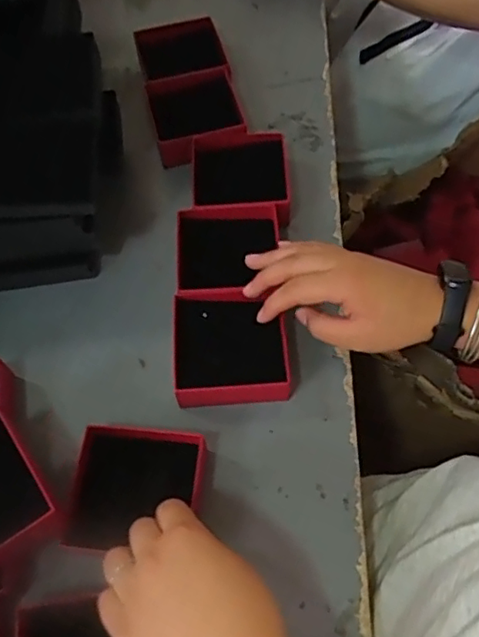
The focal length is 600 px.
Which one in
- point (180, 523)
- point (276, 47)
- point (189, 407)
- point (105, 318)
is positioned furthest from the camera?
point (276, 47)

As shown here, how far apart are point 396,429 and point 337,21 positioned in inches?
26.38

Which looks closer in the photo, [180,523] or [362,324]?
[180,523]

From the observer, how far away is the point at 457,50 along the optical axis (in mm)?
852

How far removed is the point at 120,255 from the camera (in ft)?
1.825

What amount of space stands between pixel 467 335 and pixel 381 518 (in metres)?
0.159

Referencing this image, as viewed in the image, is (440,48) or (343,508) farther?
(440,48)

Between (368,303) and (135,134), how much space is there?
36.6 centimetres

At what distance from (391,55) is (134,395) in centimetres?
68.6

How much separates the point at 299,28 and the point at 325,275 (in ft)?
1.397

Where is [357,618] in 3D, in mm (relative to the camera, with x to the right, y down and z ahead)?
(79, 200, 387)

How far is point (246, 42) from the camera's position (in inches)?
27.38

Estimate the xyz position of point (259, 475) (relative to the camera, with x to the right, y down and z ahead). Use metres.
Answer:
(0.015, 0.118, 0.442)

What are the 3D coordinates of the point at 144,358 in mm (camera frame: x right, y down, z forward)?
(-80, 34, 498)

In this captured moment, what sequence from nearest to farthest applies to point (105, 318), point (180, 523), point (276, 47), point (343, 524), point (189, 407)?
point (180, 523) → point (343, 524) → point (189, 407) → point (105, 318) → point (276, 47)

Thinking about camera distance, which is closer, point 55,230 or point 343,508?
point 343,508

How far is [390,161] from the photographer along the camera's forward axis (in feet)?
3.082

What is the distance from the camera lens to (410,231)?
0.997m

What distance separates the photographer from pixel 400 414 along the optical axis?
2.267 feet

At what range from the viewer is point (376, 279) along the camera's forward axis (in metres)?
0.437

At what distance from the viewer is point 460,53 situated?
85.4 centimetres

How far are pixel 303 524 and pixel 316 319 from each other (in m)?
0.149

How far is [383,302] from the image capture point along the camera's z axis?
42.1 cm
